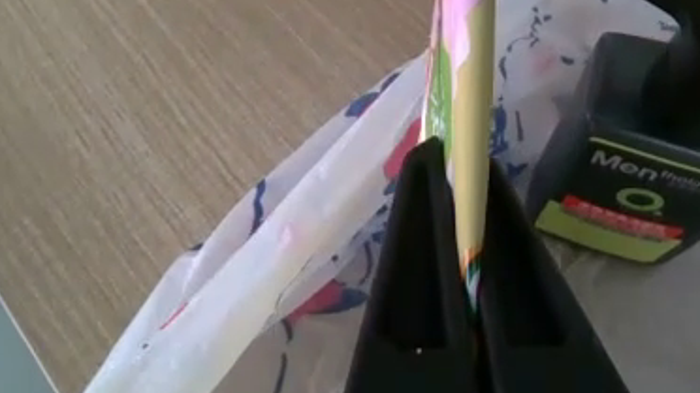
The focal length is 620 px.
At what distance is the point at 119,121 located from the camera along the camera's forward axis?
0.276 metres

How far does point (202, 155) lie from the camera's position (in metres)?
0.264

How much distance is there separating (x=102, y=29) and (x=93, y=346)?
0.484 feet

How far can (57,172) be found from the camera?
0.271 m

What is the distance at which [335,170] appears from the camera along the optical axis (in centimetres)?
17.4

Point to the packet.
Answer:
(467, 27)

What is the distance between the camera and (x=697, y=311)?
0.230 metres

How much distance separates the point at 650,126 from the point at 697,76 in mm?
25

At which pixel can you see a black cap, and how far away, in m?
(680, 121), 0.157 m

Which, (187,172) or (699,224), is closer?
(699,224)

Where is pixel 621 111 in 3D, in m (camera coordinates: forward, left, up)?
(0.166, -0.076, 0.024)

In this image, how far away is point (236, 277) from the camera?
0.162 metres

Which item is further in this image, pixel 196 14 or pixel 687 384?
pixel 196 14

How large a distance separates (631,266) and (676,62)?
0.119 metres

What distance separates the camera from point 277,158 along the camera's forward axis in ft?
0.848

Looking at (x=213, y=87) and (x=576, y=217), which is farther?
(x=213, y=87)

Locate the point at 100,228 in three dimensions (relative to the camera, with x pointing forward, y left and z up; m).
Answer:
(0.259, 0.103, -0.013)

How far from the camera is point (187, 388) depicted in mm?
155

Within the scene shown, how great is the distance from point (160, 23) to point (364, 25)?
9.6 centimetres
